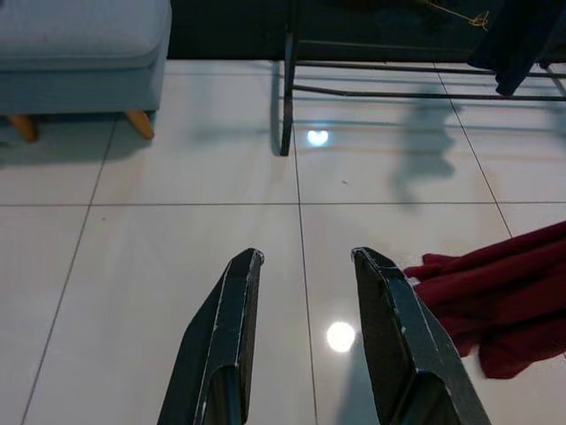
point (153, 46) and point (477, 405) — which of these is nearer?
point (477, 405)

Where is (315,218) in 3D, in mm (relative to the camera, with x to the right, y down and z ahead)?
(75, 17, 933)

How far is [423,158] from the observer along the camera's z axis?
1.078m

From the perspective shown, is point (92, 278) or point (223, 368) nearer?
point (223, 368)

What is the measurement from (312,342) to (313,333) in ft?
0.062

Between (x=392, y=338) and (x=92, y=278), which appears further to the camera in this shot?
(x=92, y=278)

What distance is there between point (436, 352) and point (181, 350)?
0.164 feet

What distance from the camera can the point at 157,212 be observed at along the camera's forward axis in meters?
0.905

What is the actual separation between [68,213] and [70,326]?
0.286 m

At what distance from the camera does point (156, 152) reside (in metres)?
1.008

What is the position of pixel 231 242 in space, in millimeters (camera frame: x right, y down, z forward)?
(-135, 75, 878)

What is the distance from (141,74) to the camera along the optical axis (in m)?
0.823

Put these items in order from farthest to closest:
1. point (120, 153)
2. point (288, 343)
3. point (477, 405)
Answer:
point (120, 153), point (288, 343), point (477, 405)

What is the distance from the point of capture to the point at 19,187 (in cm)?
91.7

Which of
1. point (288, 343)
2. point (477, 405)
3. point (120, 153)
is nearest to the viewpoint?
point (477, 405)

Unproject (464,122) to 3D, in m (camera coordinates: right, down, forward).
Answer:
(0.590, -0.295, 1.179)

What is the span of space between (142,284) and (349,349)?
48.2 centimetres

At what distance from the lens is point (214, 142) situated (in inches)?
41.26

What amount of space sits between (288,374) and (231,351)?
734mm

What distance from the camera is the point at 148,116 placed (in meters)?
1.052

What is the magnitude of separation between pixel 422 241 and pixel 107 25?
89.2 cm

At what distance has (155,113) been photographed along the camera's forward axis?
1093 mm

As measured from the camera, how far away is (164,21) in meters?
0.882
